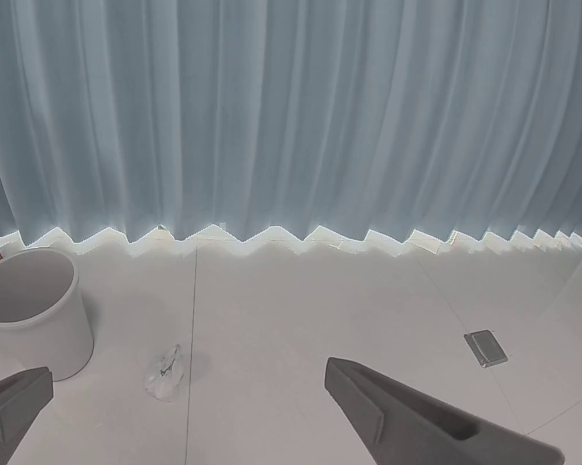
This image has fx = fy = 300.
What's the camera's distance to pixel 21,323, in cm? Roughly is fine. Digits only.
34
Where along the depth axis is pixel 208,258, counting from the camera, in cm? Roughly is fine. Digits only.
91
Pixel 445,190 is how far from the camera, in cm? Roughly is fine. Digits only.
105
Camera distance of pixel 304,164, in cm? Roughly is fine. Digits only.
91
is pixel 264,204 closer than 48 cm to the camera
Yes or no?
no
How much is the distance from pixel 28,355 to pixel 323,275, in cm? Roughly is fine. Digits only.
80
